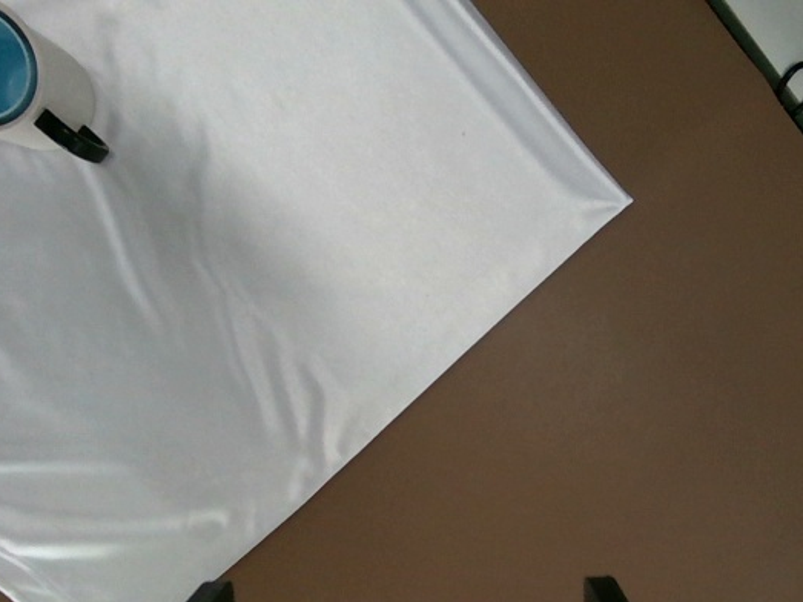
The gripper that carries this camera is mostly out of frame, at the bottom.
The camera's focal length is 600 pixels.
How far left/right must the TCP travel to sit in line with the cloth @ (340, 183)? Reply in plain English. -> 8.6 cm to the left, more or less.
Would the hand remain short of the cloth @ (340, 183) following a 70 cm forward move along its axis? -> nope
To aim the TCP right at the cloth @ (340, 183), is that up or down in the image? Reply in plain English. -> Shift up.
